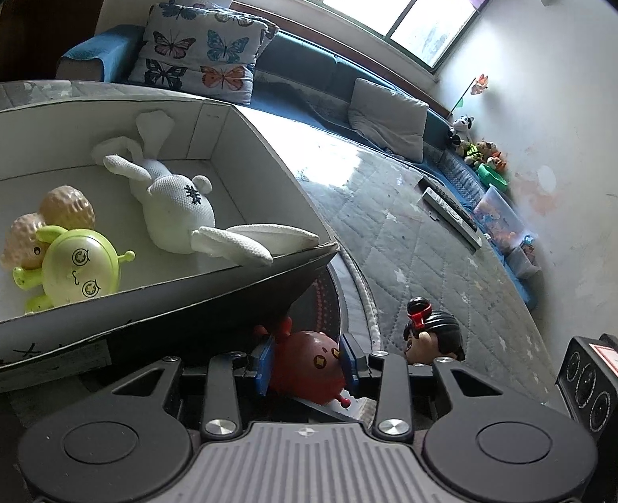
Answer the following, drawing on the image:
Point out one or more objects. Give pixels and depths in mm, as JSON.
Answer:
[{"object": "white knitted rabbit", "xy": [174, 205], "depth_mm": 171}, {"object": "plastic tub", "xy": [500, 217], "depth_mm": 1597}, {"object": "beige curly toy", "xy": [62, 213], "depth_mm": 128}, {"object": "quilted table cover", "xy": [405, 237], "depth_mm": 394}, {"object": "round red toy", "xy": [305, 368], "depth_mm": 138}, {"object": "green toy", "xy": [79, 270], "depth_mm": 111}]

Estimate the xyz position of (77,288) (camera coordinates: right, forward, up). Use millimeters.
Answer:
(-110, 109, -16)

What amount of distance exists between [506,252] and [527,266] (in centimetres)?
17.2

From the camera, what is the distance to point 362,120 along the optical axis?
1.728 m

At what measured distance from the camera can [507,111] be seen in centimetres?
178.0

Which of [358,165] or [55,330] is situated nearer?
[55,330]

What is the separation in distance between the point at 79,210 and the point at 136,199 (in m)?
0.075

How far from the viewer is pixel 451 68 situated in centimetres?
226.8

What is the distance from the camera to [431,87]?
8.145ft

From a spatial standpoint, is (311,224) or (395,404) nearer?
(395,404)

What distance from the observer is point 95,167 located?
207 mm

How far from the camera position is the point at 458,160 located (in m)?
1.996

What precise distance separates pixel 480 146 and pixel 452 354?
2.335 meters

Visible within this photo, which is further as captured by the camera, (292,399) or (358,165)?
(358,165)

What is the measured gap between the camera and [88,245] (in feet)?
0.390

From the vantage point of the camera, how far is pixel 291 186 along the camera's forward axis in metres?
0.216

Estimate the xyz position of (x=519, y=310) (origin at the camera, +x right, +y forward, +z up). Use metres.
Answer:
(0.410, 0.461, -0.107)

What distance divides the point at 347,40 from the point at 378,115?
919mm
